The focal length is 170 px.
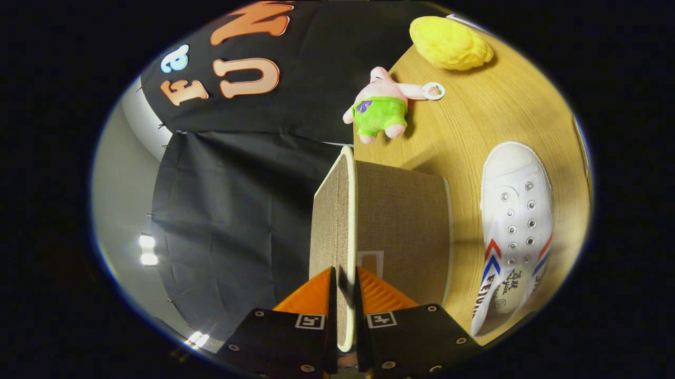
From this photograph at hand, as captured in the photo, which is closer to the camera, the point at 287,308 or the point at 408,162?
the point at 287,308

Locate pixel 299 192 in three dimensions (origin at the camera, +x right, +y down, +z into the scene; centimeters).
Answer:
(-24.6, -2.4, 97.4)

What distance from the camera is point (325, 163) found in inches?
41.01

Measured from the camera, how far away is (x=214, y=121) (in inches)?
32.54

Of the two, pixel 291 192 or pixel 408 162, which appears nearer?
pixel 408 162

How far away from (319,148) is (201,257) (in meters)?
1.114

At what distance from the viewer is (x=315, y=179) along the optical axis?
1031mm

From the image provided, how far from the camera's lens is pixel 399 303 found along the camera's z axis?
3.08 inches

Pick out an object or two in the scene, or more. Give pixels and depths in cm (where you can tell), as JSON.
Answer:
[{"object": "storage box", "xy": [401, 221], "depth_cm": 19.3}, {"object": "table", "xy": [501, 105]}, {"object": "pale grey wall", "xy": [121, 189]}]

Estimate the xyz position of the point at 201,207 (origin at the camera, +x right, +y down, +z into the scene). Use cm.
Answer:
(-88.4, 8.1, 82.1)

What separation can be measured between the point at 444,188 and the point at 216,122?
1302 mm

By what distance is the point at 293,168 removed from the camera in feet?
3.312

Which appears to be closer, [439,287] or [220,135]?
[439,287]

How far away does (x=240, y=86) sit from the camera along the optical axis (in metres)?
0.568

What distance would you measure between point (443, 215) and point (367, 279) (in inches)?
7.23

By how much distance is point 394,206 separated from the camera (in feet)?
0.636

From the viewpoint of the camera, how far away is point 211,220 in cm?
81.8

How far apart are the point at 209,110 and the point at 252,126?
1.154 ft
